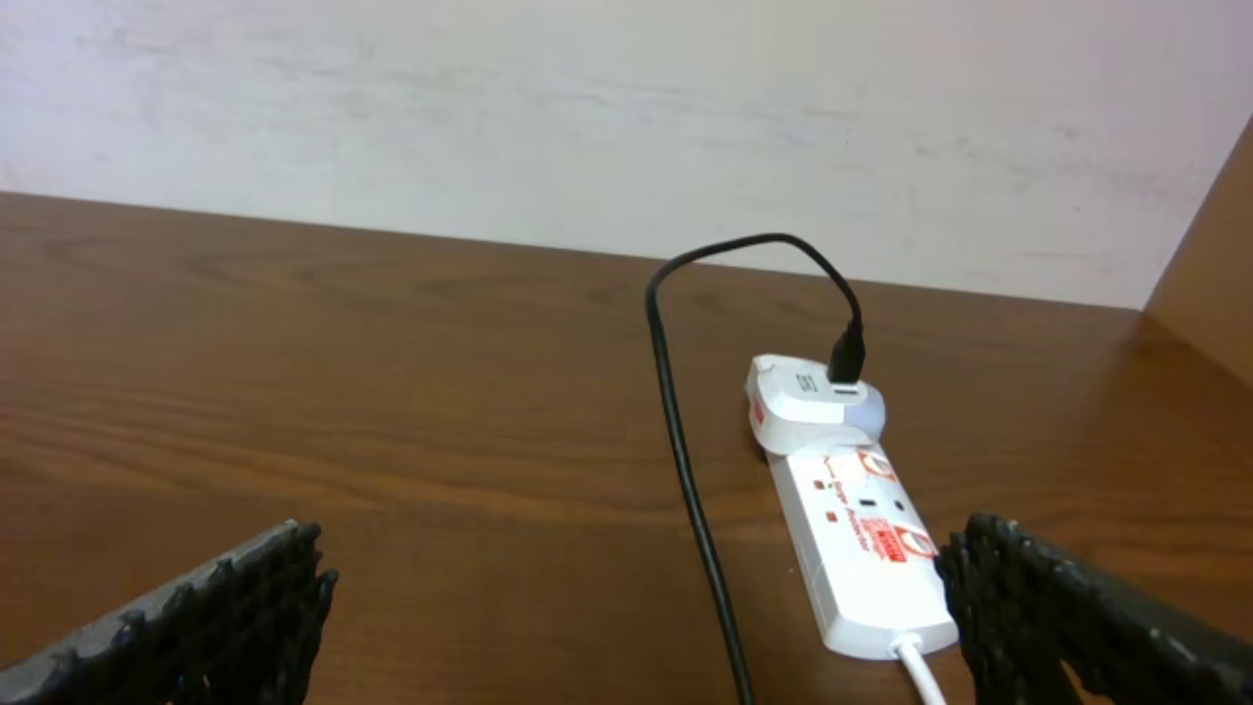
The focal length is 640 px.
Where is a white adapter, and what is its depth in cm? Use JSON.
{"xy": [864, 541], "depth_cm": 30.2}
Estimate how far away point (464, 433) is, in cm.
37.0
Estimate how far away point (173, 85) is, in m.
0.537
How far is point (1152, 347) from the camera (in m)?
0.581
